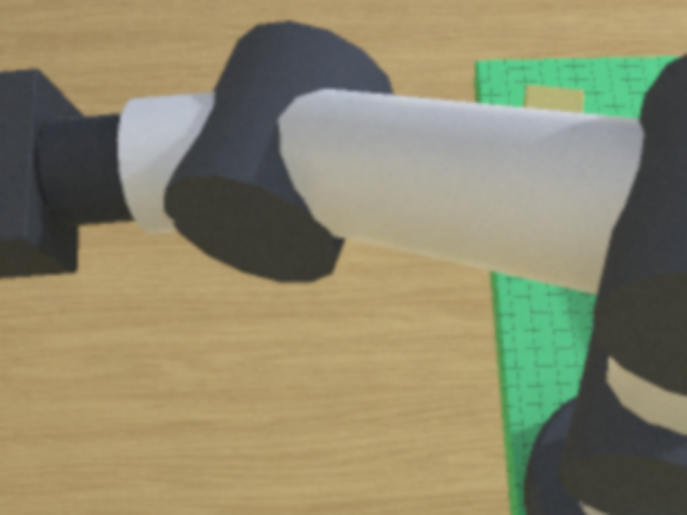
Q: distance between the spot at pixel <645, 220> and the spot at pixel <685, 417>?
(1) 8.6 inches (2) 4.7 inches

(2)

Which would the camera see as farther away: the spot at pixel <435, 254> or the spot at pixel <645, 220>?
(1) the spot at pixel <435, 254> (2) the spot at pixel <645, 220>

(1)

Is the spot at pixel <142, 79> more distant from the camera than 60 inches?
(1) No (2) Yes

(2)

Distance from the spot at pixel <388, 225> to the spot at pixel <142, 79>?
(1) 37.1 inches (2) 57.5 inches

(2)

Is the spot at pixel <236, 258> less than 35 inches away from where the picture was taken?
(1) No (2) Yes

(2)

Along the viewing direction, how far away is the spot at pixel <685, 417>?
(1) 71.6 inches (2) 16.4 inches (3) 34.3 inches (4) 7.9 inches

(2)

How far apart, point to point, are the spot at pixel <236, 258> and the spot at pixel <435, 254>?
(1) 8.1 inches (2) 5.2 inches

(2)

